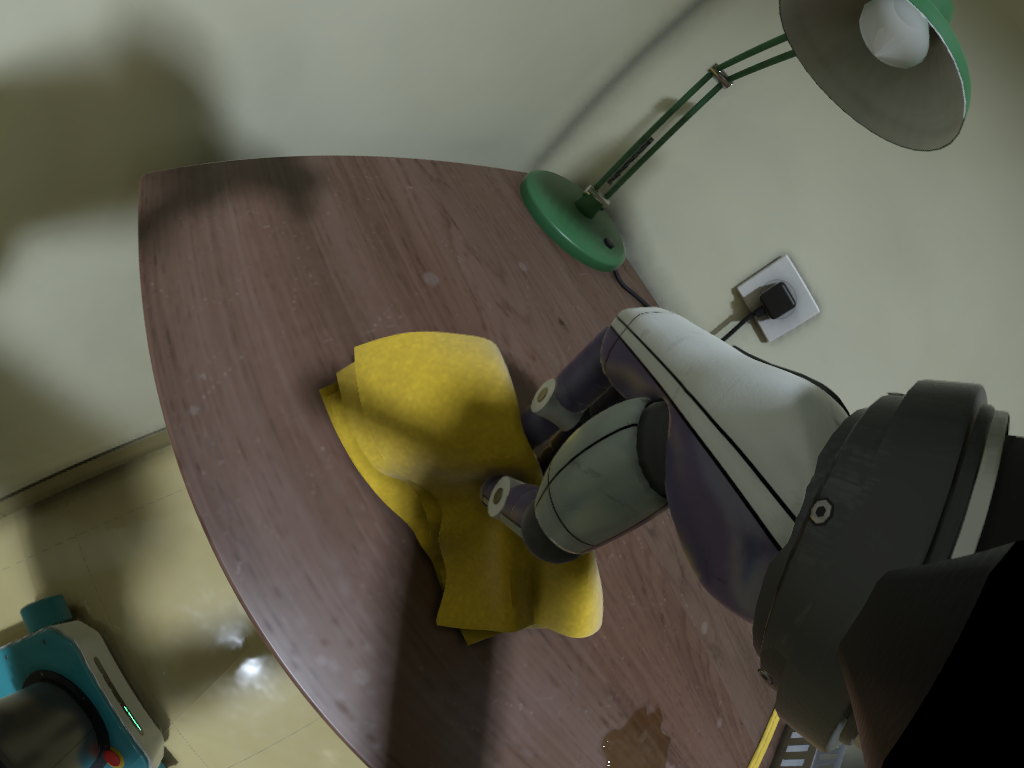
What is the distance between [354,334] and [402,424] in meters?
0.093

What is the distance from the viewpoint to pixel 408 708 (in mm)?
143

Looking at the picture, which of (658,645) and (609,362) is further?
(658,645)

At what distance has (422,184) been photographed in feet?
1.078

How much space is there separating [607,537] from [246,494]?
0.163 metres

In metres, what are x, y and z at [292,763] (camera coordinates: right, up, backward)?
(-0.488, -0.843, -0.462)

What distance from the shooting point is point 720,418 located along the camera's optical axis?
0.062m

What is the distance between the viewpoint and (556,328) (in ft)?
1.130

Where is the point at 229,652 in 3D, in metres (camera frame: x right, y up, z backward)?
(-0.604, -0.574, -0.531)

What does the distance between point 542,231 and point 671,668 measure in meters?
0.454

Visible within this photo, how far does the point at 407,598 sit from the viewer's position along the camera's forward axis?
0.174 meters

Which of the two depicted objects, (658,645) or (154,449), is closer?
(658,645)

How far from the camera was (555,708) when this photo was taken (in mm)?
183

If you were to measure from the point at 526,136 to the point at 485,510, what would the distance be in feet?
1.742

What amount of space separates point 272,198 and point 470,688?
34.3 cm

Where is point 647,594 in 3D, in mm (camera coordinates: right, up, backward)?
(109, -169, -268)

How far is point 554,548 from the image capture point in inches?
4.01

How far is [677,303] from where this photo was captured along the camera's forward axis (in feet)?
1.658

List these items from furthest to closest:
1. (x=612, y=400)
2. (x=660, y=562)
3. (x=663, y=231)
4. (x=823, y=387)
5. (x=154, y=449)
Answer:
(x=154, y=449) → (x=663, y=231) → (x=660, y=562) → (x=612, y=400) → (x=823, y=387)

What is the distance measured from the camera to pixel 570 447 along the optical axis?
0.305 feet

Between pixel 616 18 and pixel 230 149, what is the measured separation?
0.463 meters

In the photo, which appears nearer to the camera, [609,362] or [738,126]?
[609,362]

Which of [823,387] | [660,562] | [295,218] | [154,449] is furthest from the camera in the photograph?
[154,449]
